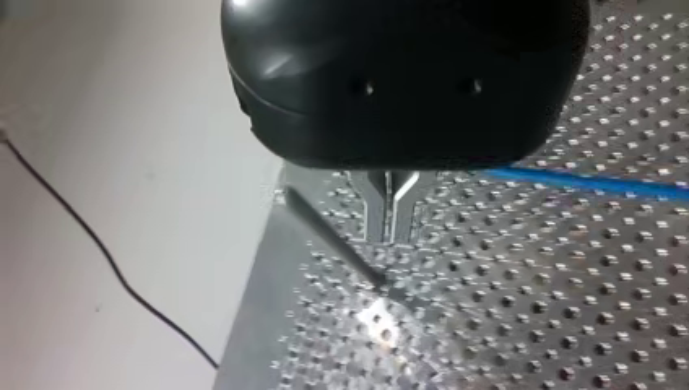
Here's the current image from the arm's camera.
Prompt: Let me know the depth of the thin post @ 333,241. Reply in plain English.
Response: Maybe 305mm.

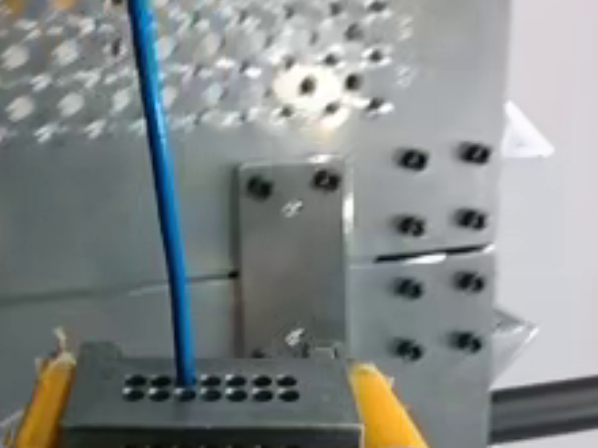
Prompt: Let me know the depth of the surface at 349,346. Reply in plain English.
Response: Maybe 384mm.

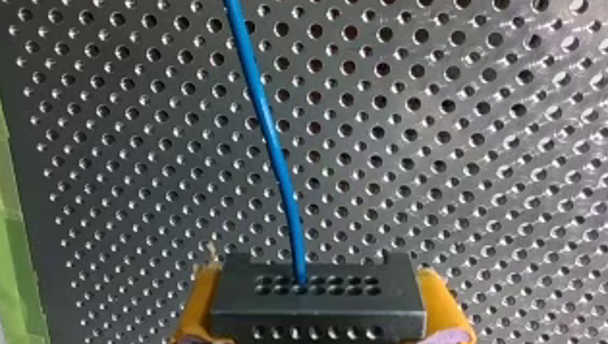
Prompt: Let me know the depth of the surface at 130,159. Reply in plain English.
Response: Maybe 401mm.

